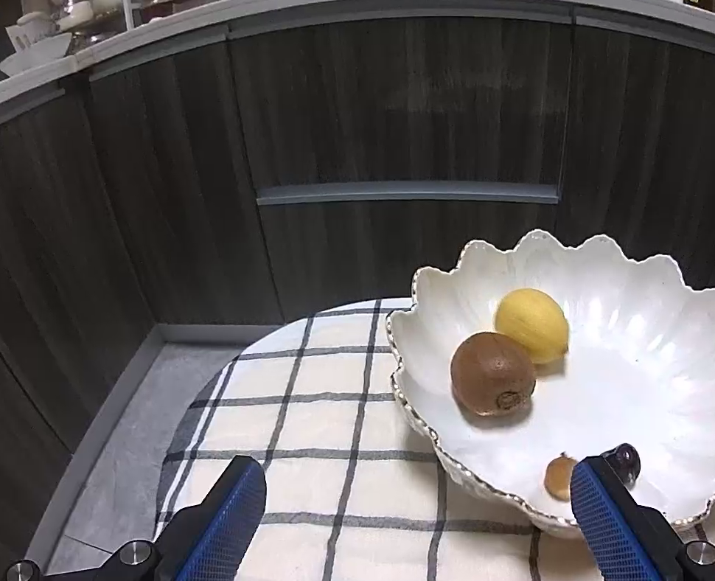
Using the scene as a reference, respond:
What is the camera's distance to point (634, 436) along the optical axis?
0.269 metres

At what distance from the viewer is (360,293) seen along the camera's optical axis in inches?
39.07

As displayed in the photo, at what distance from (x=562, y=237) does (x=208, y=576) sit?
88.3 centimetres

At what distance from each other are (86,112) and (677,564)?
111.5cm

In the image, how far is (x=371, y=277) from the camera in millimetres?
961

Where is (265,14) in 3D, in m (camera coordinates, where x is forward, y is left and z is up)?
(0.681, 0.175, 0.486)

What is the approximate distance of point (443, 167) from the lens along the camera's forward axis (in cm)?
80.2

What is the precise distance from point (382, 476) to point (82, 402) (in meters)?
0.871

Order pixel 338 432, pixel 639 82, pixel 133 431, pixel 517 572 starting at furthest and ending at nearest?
pixel 133 431 > pixel 639 82 > pixel 338 432 > pixel 517 572

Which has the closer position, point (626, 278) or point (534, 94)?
point (626, 278)

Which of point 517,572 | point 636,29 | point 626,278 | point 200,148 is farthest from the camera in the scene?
point 200,148

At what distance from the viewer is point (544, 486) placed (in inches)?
9.79

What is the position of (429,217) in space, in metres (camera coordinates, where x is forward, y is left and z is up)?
(0.857, -0.135, 0.141)

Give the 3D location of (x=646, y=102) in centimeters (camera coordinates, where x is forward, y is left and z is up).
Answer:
(63.5, -49.2, 35.3)

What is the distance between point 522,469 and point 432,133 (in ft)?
2.104

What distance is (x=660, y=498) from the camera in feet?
0.703

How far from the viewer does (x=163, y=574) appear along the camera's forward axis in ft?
0.211

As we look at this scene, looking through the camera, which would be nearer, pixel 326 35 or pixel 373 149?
pixel 326 35

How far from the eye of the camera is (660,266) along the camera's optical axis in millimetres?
339

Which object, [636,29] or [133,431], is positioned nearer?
[636,29]

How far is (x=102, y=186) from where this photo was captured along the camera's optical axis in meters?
0.922

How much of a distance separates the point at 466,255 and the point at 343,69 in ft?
1.688

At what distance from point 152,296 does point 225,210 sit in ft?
1.185
